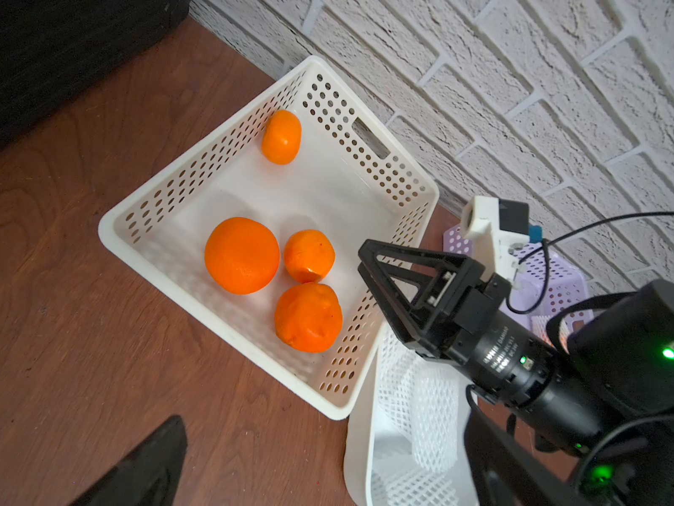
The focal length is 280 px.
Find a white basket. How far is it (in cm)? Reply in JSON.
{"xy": [357, 195], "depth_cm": 45.4}
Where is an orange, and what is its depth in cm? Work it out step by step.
Location: (242, 251)
Endpoints: (218, 283), (266, 227)
Size in the image = √((266 - 218)² + (283 - 227)²) = 74 px
Actual size ≈ 7.2 cm
Distance = focal length × actual size / size in the image = 280 × 7.2 / 74 = 27.2 cm
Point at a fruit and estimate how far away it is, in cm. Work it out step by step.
Location: (282, 134)
Endpoints: (264, 132), (299, 142)
Size in the image = √((299 - 264)² + (142 - 132)²) = 36 px
Actual size ≈ 4.6 cm
Distance = focal length × actual size / size in the image = 280 × 4.6 / 36 = 35.8 cm
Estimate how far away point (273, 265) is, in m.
0.300
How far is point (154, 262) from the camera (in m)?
0.295
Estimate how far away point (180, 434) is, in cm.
8.9
